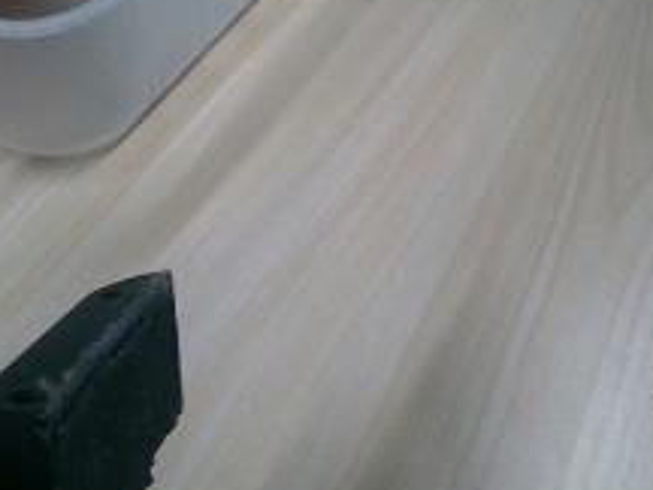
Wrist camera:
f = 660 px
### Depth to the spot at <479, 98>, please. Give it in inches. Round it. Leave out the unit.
8

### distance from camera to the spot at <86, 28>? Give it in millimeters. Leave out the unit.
135

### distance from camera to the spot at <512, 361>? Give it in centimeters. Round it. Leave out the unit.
16

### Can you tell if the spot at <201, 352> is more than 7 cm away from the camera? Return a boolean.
True

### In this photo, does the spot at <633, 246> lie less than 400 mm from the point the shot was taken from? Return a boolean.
True

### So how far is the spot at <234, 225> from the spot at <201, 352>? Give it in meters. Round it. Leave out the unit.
0.04

